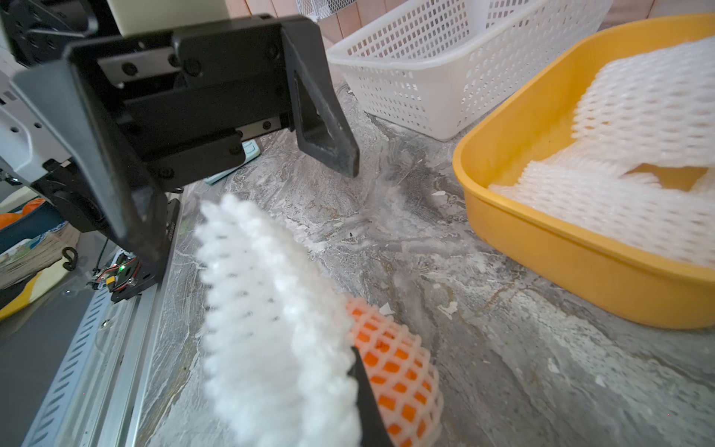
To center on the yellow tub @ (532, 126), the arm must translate right.
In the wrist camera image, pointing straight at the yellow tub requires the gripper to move up.
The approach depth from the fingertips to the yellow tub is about 7.4 inches.
